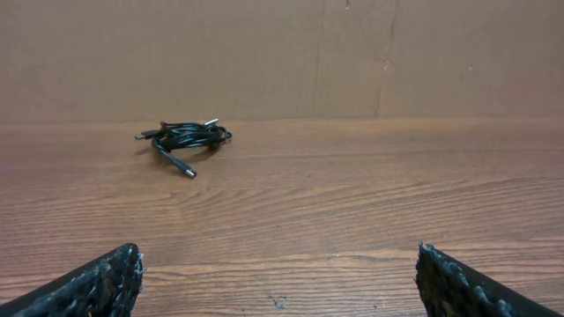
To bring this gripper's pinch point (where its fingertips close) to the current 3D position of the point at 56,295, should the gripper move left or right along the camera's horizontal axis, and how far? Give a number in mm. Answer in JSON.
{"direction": "left", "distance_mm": 48}

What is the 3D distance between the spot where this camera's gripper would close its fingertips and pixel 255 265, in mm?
212

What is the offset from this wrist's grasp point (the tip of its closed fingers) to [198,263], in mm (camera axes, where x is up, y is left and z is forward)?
(-73, 85, 196)

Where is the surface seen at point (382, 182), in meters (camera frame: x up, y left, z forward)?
(-0.035, -0.147, 0.425)

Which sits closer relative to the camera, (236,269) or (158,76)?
(236,269)

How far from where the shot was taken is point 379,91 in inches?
24.28

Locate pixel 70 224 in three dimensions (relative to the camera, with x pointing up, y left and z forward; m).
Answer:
(-0.076, 0.250, 0.334)

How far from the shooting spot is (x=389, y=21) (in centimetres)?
55.3

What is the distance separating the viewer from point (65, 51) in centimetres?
51.3

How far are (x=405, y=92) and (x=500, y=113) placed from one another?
256mm

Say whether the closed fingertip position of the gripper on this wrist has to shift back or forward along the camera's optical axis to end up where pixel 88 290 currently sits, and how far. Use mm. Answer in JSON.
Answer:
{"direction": "back", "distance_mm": 25}

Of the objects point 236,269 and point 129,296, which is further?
point 236,269

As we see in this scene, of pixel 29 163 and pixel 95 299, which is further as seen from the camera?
pixel 29 163

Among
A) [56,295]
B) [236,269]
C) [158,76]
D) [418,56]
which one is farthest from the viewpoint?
[418,56]

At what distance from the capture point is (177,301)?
0.837 feet

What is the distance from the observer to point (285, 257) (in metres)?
0.30

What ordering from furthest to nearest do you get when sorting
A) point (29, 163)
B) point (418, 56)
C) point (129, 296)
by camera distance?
point (418, 56), point (29, 163), point (129, 296)

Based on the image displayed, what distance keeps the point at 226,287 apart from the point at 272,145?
11.30 inches

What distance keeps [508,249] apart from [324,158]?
0.27m

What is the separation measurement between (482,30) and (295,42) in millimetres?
387

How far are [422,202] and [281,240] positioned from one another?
20.6 cm

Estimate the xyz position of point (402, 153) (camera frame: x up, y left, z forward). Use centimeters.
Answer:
(1.0, -21.0, 50.2)

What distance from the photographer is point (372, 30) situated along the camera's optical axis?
55.7 cm

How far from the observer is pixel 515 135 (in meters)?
0.59

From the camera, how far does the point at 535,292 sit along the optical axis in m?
0.27

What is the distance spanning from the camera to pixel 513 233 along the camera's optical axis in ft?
1.12

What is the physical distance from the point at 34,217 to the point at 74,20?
0.35 metres
